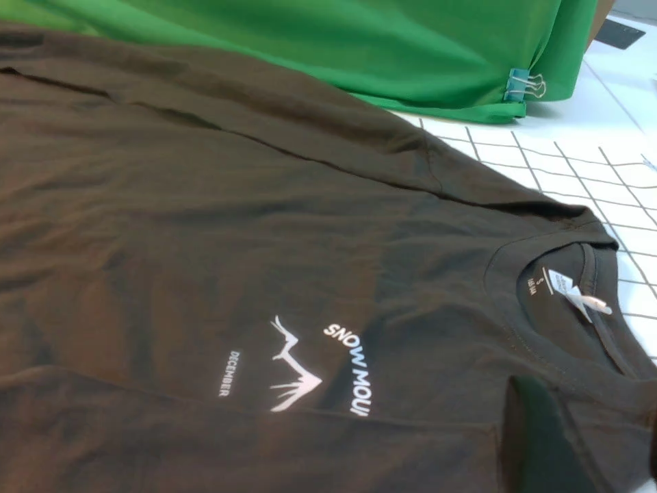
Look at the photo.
**Distance of pixel (135, 25) from the lens, in meters? Reply in plain English.**
Around 0.614 m.

**Of the two, pixel (107, 393) and pixel (230, 235), which is closest to the camera? Reply in plain English.**
Pixel (107, 393), I think.

**closer to camera: pixel (337, 322) or pixel (255, 164)? Reply in plain English.**
Pixel (337, 322) sits closer.

**How far away from the viewer does pixel (57, 212) sit, in meters? Reply in plain English.**
I'd say 0.397 m.

**Distance between pixel (135, 25) and pixel (337, 322) please
(Unit: meters) Reply in plain English.**
0.409 m

**Range to pixel (601, 316), in meters? Reply in plain English.**
0.394 m.

